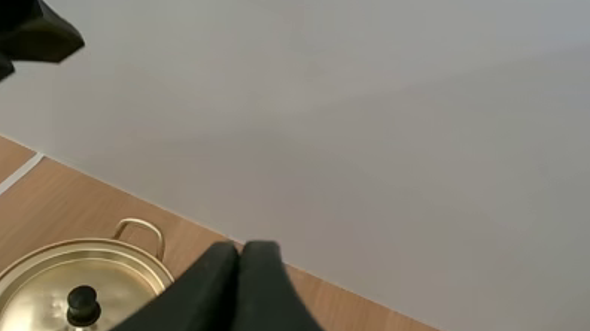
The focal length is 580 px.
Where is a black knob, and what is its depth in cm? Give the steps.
Position in the image: (82, 300)
Edges: (84, 285), (84, 325)
Size in the image = 325 - 285 = 40 px
Actual size ~ 3.4 cm
Distance from the camera = focal length * actual size / size in the image = 580 * 3.4 / 40 = 49.3 cm
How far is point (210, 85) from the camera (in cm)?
57.9
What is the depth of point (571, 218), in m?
0.512
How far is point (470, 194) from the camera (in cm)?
53.8
